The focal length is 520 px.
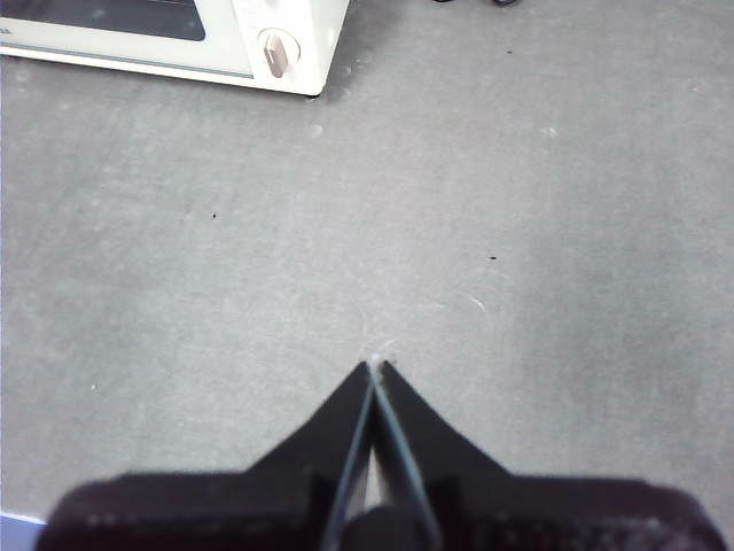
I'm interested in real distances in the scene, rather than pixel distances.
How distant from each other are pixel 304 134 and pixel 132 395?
0.899 feet

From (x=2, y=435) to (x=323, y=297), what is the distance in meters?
0.255

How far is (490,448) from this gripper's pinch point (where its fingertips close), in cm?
27.5

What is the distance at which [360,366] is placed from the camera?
13.0 centimetres

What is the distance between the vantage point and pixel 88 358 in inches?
15.90

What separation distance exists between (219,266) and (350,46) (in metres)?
0.279

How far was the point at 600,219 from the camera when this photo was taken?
45.6cm

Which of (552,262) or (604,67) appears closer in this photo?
(552,262)

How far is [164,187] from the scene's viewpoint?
1.546ft

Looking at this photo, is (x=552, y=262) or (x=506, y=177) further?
(x=506, y=177)

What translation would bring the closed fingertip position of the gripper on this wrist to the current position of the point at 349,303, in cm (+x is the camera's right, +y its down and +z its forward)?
(-2.2, -0.1, 29.1)

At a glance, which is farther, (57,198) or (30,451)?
(57,198)

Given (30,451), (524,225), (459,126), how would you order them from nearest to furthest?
1. (30,451)
2. (524,225)
3. (459,126)

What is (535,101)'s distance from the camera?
1.686 ft

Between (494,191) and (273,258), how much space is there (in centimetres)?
20.7

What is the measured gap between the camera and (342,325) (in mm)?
417

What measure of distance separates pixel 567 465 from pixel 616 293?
5.77 inches

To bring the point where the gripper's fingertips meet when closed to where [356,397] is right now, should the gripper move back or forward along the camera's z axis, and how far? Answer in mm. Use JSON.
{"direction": "back", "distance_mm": 28}

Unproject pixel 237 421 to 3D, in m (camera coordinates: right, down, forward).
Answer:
(-0.102, 0.110, 0.384)

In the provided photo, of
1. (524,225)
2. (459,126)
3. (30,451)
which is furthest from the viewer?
(459,126)

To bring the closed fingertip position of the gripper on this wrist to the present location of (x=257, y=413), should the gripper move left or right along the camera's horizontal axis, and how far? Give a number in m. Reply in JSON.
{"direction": "left", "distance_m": 0.088}

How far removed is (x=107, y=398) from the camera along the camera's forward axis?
39.1cm

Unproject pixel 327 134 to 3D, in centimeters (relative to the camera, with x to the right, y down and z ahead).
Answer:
(-4.7, -13.4, 49.7)

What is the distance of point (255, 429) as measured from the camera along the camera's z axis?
38.2 cm

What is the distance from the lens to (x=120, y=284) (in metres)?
0.431

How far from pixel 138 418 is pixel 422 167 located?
31.7 centimetres

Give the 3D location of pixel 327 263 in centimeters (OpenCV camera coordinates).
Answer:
(-4.2, -0.9, 44.0)
